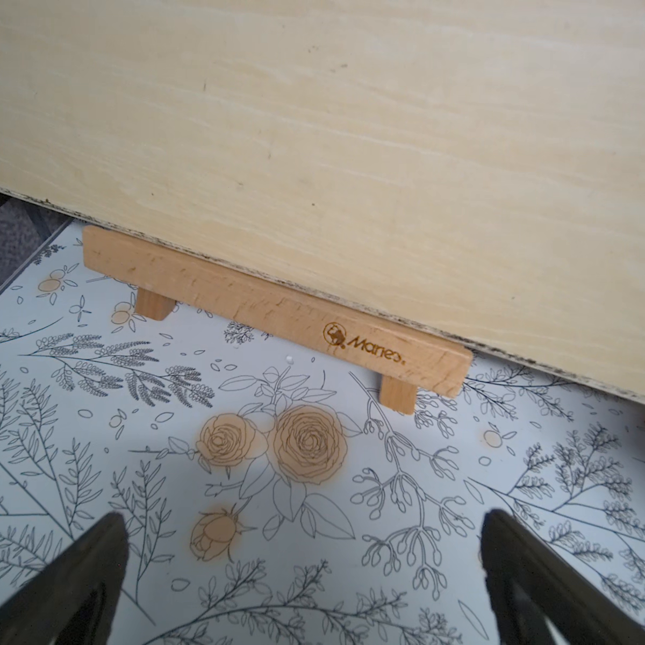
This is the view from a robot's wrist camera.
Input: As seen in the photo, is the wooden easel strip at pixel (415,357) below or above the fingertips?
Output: In the photo, the wooden easel strip at pixel (415,357) is above the fingertips.
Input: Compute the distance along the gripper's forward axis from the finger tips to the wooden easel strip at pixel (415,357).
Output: Something like 0.068 meters.
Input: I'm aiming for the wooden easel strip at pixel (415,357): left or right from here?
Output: Pretty sure it's right.
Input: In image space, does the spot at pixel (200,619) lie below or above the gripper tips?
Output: The spot at pixel (200,619) appears below the gripper tips in the image.
